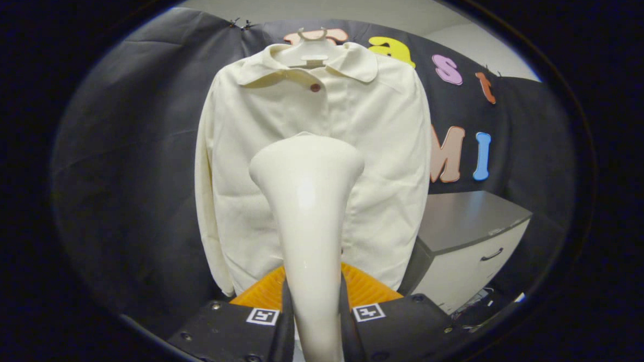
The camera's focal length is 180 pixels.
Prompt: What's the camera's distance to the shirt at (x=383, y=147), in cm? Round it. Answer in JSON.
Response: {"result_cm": 25}

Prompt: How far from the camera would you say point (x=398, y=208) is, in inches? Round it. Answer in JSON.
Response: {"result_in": 10}

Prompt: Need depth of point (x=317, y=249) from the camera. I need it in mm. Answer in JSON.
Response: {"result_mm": 95}

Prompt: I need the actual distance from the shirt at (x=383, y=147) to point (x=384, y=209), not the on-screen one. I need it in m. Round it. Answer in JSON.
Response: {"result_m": 0.11}

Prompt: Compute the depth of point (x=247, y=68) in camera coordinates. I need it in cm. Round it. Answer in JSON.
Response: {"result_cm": 21}

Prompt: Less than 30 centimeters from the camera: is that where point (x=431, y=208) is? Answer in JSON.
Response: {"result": false}

